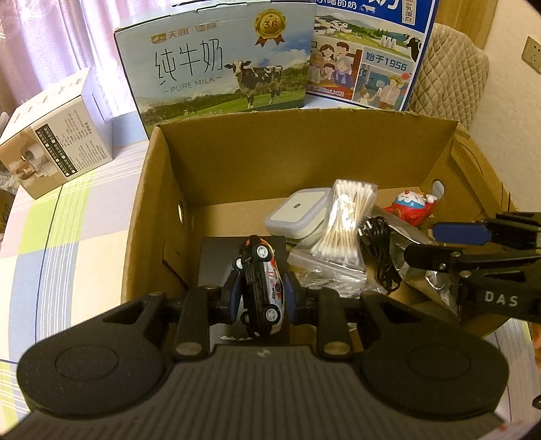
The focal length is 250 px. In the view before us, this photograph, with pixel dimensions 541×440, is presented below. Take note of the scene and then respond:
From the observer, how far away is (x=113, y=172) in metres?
0.340

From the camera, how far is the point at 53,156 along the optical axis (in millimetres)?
279

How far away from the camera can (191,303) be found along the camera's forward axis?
0.280 ft

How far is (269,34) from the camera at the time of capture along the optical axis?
0.923ft

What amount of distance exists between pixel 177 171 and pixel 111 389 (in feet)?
0.749

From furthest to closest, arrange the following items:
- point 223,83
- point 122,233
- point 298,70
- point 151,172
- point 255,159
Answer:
point 298,70, point 223,83, point 122,233, point 255,159, point 151,172

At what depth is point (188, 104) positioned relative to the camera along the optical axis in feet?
1.084

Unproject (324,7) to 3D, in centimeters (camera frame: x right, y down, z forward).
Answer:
(9.7, -33.3, 29.3)

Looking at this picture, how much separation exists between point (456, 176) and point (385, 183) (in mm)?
100

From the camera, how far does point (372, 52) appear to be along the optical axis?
333 millimetres

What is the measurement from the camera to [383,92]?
38.9cm

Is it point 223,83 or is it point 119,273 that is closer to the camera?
point 119,273

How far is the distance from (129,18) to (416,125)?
125.7 cm

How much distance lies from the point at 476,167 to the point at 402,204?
10.3 centimetres

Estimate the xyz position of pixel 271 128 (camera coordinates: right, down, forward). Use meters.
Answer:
(0.007, -0.078, 0.217)

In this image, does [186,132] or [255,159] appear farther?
[255,159]

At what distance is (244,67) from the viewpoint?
315mm

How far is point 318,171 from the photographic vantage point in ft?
0.905

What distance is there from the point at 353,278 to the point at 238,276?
0.378 ft

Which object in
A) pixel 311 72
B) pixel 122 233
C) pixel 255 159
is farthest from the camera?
pixel 311 72

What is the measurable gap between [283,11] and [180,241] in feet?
1.043

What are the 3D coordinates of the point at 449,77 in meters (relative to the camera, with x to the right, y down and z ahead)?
(0.483, -0.357, 0.445)

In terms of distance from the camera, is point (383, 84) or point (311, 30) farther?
point (383, 84)
